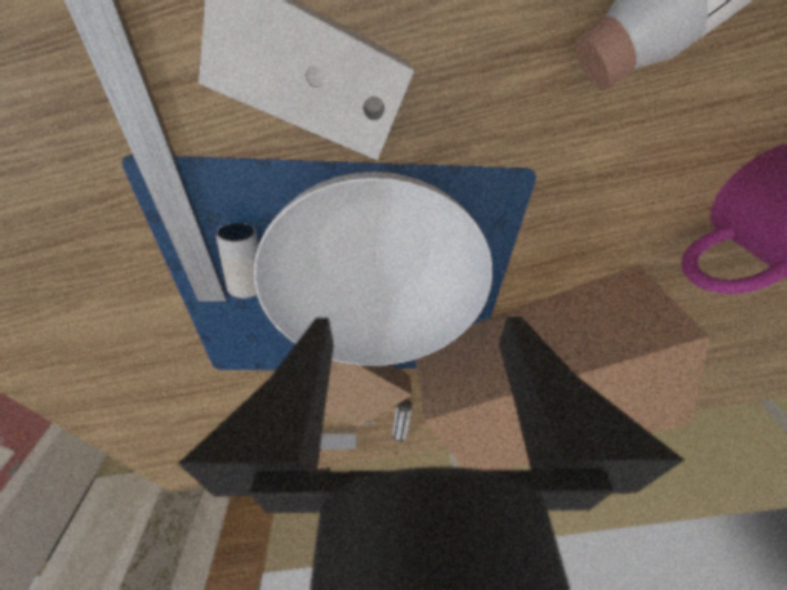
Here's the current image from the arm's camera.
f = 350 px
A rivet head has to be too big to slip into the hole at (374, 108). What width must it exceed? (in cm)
1.1

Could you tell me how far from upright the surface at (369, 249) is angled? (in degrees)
90

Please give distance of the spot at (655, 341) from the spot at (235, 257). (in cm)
30.1

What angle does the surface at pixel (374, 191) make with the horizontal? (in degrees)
37

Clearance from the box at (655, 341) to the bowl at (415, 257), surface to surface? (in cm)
3.7

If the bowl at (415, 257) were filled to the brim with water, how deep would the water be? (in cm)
4.7

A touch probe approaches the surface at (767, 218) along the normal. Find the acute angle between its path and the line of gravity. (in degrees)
89

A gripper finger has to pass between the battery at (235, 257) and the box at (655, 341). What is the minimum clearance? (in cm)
15.3

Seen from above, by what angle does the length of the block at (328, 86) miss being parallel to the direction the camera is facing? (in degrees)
62

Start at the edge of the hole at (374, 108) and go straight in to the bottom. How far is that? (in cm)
1.9

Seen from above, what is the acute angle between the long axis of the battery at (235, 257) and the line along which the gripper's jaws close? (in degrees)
82

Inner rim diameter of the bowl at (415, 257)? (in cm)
15.5

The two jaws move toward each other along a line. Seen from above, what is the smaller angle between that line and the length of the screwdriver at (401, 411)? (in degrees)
85

